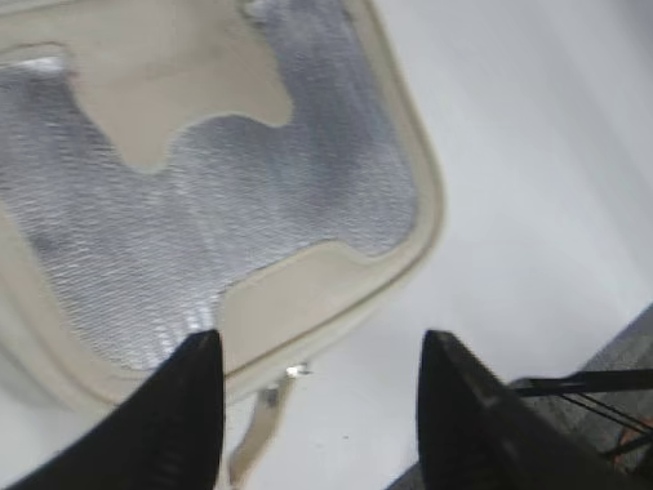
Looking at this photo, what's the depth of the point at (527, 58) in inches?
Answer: About 20.2 inches.
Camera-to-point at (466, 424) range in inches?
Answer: About 3.6 inches.
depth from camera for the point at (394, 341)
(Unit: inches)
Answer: About 16.3 inches.
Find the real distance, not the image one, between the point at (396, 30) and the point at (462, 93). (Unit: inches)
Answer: About 2.7 inches.
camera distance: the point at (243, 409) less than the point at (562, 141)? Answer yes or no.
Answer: Yes.
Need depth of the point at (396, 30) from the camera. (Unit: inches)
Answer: About 18.1 inches.
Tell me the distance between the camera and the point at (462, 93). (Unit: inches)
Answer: About 18.7 inches.
